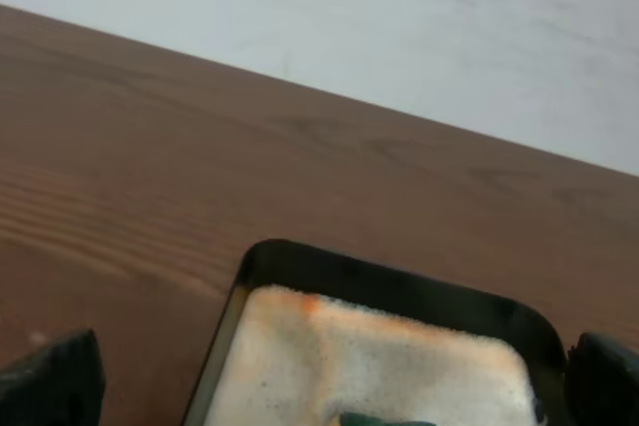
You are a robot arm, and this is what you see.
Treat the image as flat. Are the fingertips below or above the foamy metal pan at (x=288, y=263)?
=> below
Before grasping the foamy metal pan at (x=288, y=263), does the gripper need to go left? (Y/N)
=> Y
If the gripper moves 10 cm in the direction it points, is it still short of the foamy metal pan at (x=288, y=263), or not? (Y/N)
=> Y
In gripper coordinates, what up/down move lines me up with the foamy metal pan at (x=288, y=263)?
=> down by 11.4 cm
